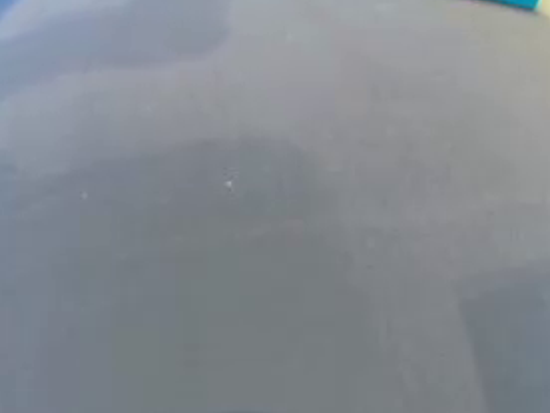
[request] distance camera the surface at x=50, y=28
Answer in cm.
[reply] 43.2 centimetres
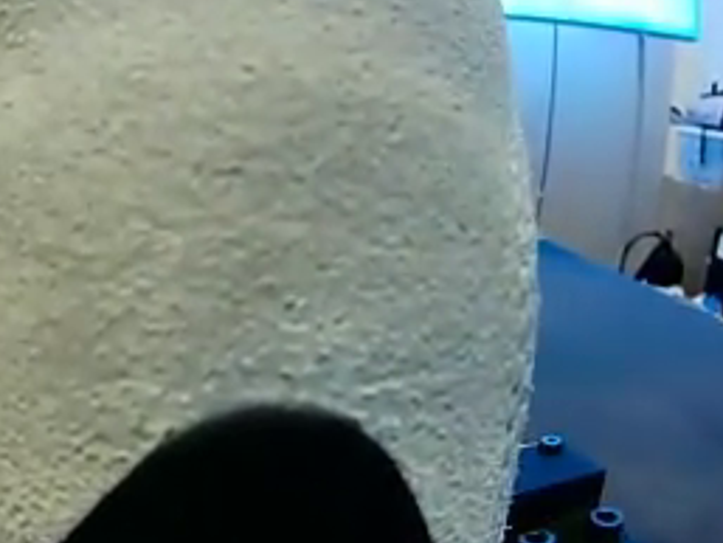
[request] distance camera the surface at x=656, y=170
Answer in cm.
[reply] 276.7 centimetres
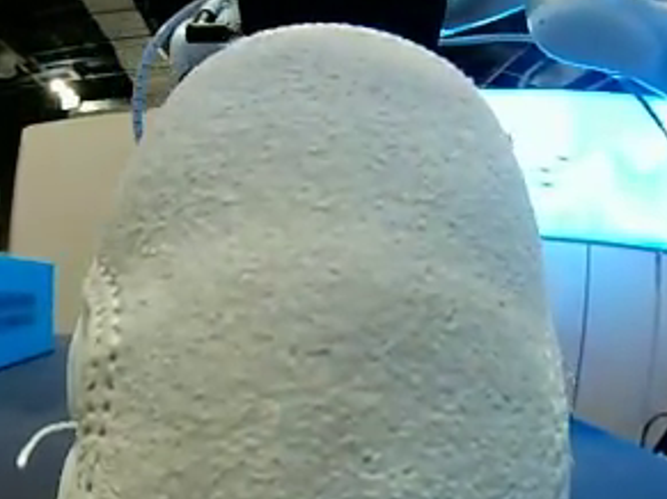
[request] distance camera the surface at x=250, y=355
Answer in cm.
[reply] 5.9 centimetres
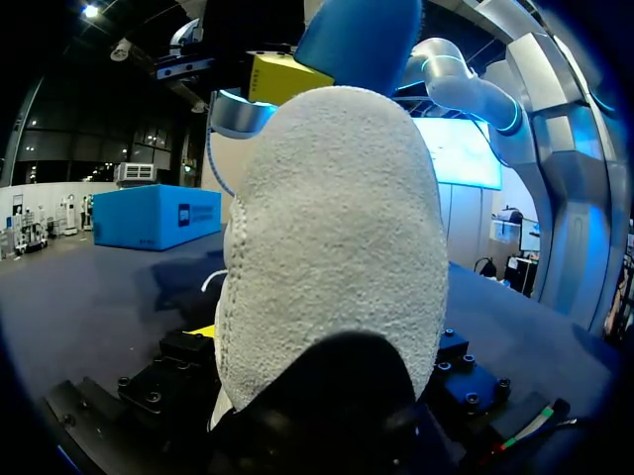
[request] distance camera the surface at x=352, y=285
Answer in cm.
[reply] 5.2 centimetres
